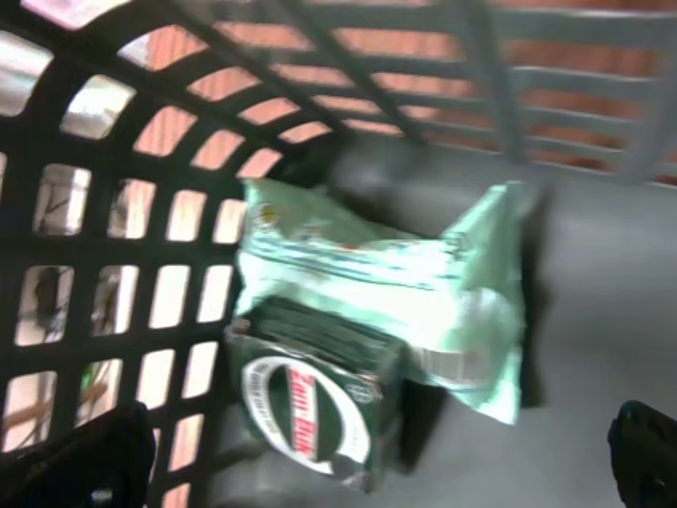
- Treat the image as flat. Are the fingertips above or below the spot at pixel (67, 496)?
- The fingertips appear above the spot at pixel (67, 496) in the image.
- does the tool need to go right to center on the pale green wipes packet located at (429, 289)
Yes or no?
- yes
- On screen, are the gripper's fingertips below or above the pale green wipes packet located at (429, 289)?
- In the image, the gripper's fingertips are below the pale green wipes packet located at (429, 289).
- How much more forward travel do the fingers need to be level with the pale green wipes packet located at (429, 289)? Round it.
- Still 6 centimeters.
